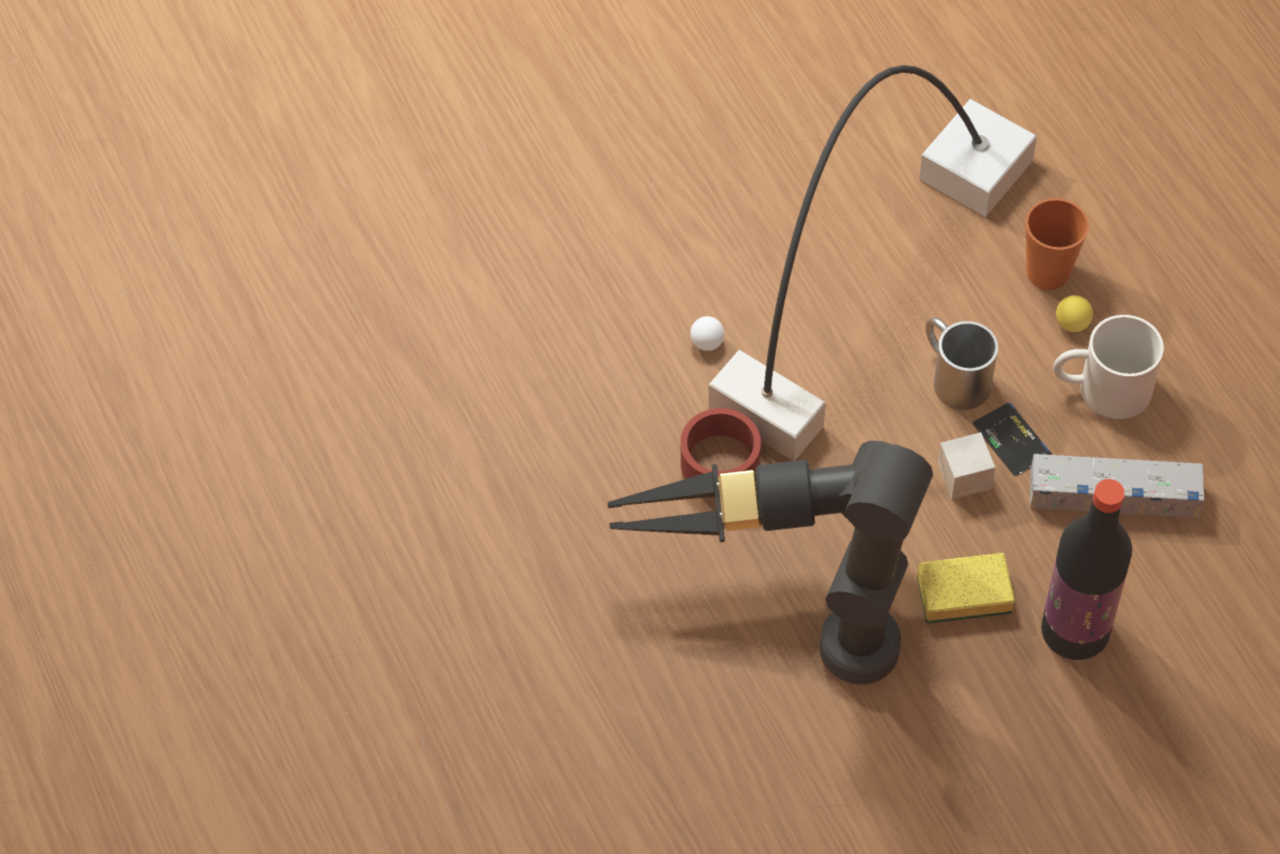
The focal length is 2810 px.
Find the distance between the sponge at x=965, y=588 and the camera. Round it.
I'd estimate 3.1 m.
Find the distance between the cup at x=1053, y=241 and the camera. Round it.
I'd estimate 3.3 m.
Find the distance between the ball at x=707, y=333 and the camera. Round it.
I'd estimate 3.3 m.
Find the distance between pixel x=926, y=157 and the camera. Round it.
I'd estimate 3.4 m.
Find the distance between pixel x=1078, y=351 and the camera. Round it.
I'd estimate 3.2 m.
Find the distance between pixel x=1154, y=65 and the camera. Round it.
I'd estimate 3.5 m.
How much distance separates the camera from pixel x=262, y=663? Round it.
I'd say 3.1 m.
